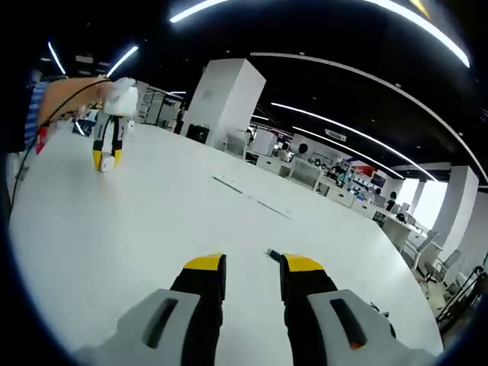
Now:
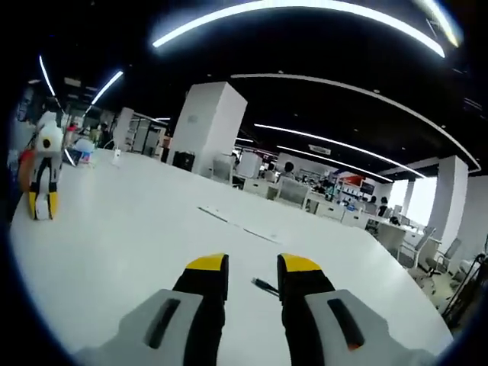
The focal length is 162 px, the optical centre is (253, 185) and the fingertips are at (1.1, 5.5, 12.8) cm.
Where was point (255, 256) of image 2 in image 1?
[268, 230]
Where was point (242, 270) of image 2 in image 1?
[256, 242]
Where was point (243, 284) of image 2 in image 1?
[256, 258]
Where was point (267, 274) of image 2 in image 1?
[280, 248]
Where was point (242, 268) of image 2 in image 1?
[255, 241]
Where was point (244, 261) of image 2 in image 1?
[257, 234]
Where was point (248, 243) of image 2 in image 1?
[262, 216]
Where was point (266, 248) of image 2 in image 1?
[279, 223]
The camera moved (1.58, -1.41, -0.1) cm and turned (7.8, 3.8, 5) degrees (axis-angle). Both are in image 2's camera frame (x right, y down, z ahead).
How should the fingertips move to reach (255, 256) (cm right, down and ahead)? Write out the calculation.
Match in image 1: (268, 230)
Lens distortion: small
Without the rotation = (268, 230) rotated by (-7.8, -3.8, -5) degrees = (263, 253)
Shift in x = 263 - 255 = 8 px, too small to triangulate
Depth by eye ~ 30.8 cm
Right of the camera ~ 0.6 cm
Down from the camera ~ 14.5 cm
Offset = (right, down, depth) - fingertips = (0.6, 14.5, 30.8) - (1.1, 5.5, 12.8) = (-0.5, 9.0, 18.0) cm
If I closed now, would that point be between the fingertips? no
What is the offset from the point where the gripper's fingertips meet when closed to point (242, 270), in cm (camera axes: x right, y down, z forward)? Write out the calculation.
Match in image 1: (256, 242)
Lens distortion: small
Without the rotation = (256, 242) rotated by (-7.8, -3.8, -5) degrees = (251, 268)
Shift in x = 251 - 242 = 9 px, too small to triangulate
Depth by eye ~ 24.9 cm
Right of the camera ~ -1.8 cm
Down from the camera ~ 14.5 cm
Offset = (right, down, depth) - fingertips = (-1.8, 14.5, 24.9) - (1.1, 5.5, 12.8) = (-2.9, 9.0, 12.1) cm
If I closed now, would that point be between the fingertips? no
